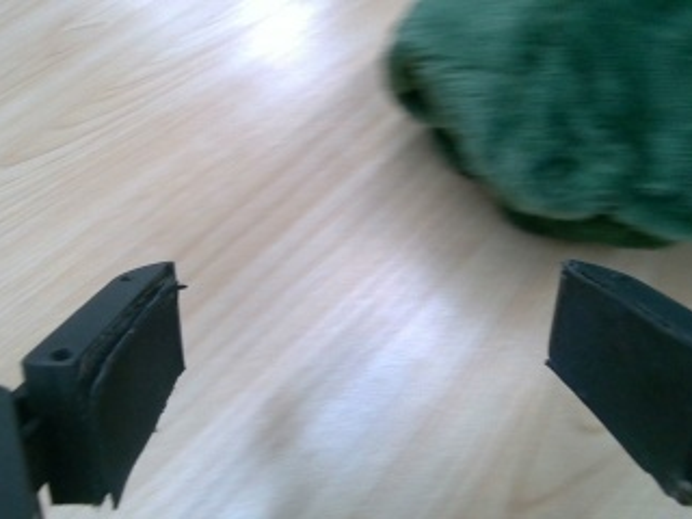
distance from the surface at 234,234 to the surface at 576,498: 13 centimeters
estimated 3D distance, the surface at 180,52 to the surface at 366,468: 20 centimeters
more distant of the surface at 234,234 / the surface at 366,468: the surface at 234,234
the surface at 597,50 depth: 13 centimeters
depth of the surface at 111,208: 18 centimeters
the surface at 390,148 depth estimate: 19 centimeters
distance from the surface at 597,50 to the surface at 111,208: 17 centimeters
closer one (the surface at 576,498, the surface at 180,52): the surface at 576,498
